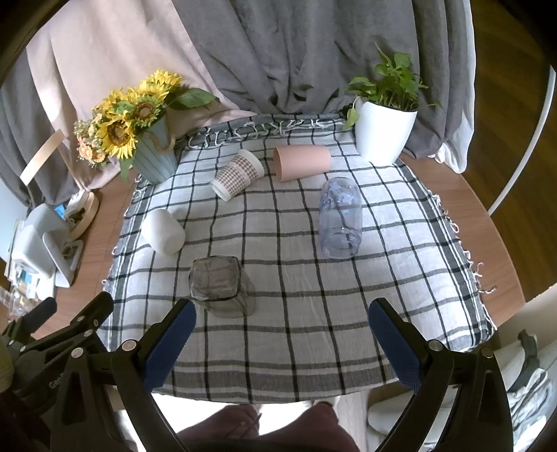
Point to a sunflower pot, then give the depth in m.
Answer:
(155,160), 0.421 m

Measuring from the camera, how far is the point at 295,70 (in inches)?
15.83

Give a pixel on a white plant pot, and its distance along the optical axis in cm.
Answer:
[385, 133], 36.8 cm

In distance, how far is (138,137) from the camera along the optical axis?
34.1 centimetres

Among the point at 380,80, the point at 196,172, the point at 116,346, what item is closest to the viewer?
the point at 116,346

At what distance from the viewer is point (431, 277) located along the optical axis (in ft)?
0.949

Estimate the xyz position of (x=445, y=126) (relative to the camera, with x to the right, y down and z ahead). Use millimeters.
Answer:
(398, -274, 354)

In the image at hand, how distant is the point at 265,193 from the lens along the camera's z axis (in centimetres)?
41.9

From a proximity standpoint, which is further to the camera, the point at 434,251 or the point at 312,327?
the point at 434,251

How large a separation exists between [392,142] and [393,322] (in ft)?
1.431

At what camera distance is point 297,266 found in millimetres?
327

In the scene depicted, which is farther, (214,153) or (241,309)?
(214,153)

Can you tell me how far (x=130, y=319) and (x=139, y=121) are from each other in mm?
356

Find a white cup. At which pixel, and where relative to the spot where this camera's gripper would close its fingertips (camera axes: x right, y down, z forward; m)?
[163,230], offset (-0.198, -0.051, 0.191)

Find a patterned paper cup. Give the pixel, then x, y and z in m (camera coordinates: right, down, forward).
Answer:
(238, 173), at (-0.081, -0.122, 0.384)

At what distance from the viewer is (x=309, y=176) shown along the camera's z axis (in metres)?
0.436

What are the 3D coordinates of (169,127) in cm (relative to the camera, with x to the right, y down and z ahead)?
(-26.2, -26.2, 40.3)

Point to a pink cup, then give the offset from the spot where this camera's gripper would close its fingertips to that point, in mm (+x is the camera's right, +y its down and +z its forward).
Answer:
(300, 162), offset (36, -181, 259)

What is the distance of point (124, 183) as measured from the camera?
522 mm

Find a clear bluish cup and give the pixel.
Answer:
[341, 217]

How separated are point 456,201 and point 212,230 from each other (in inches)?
21.55

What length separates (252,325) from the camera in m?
0.282

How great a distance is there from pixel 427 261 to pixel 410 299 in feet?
0.263
